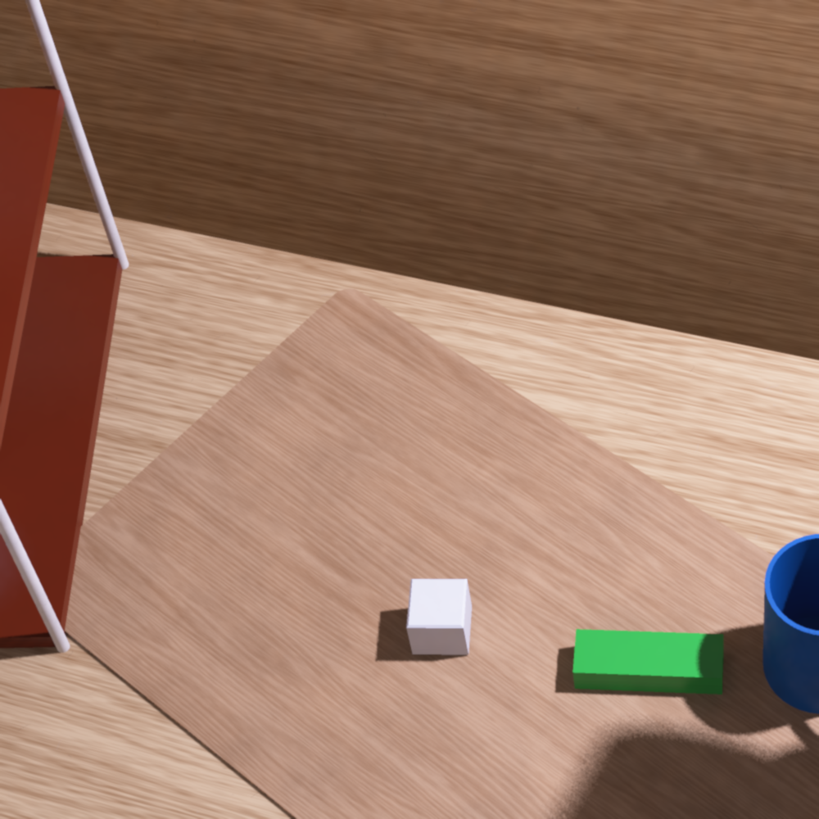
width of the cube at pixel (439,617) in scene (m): 0.04
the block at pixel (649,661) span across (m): 0.04
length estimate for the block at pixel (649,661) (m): 0.10
